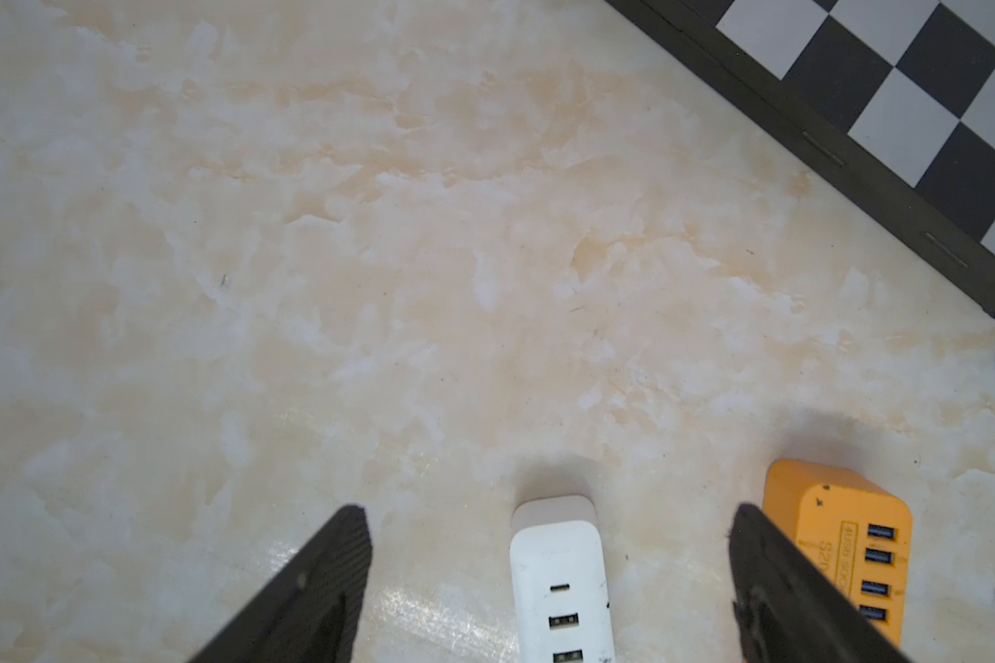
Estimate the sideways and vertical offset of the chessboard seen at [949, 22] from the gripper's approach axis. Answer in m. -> 0.174 meters to the right / 0.084 meters up.
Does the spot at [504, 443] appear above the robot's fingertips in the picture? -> Yes.
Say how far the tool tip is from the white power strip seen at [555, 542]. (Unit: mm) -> 121 millimeters.
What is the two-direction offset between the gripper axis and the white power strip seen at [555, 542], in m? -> 0.002 meters to the right / 0.100 meters down.
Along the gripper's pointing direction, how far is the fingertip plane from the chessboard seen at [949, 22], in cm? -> 16.7 centimeters.
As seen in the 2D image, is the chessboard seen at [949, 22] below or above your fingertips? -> Above.
